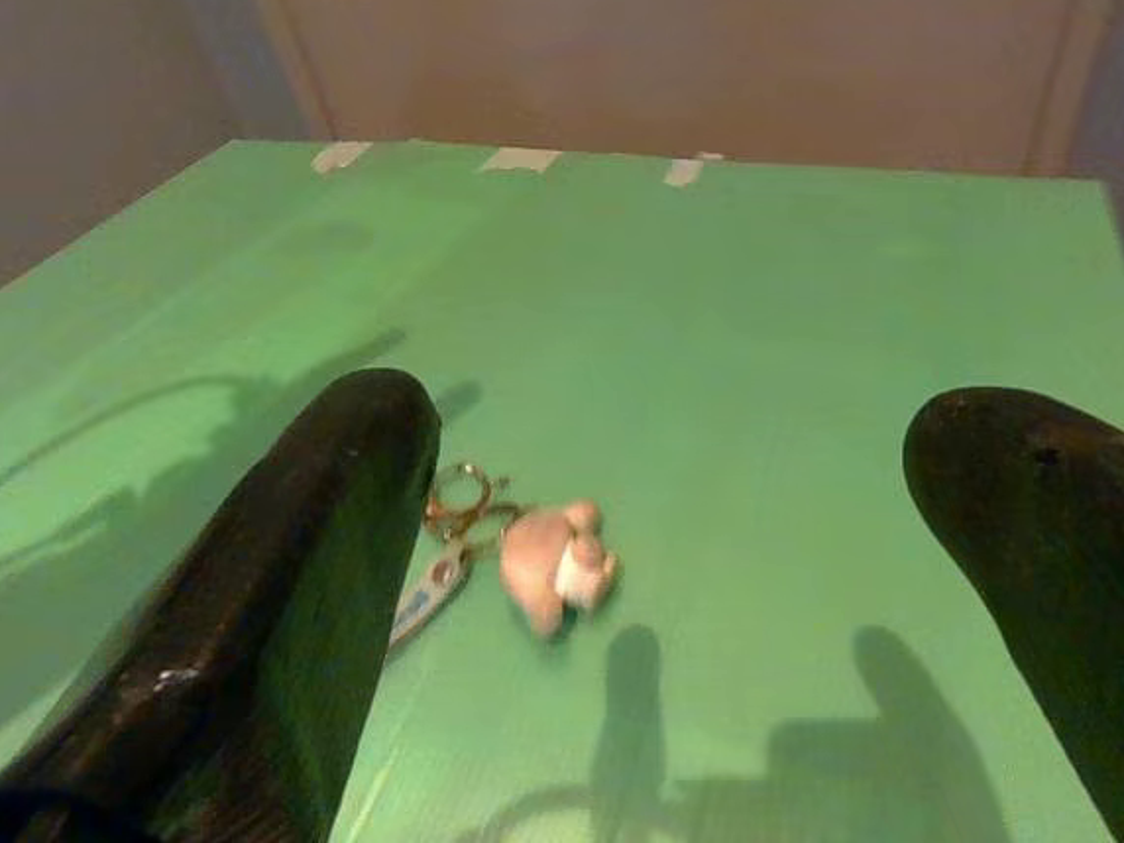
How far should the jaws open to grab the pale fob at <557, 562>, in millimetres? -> Approximately 35 millimetres.
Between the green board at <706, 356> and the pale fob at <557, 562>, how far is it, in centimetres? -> Approximately 13.0 centimetres.
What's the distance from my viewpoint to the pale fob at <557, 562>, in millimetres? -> Approximately 257 millimetres.
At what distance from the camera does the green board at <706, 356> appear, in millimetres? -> Approximately 352 millimetres.
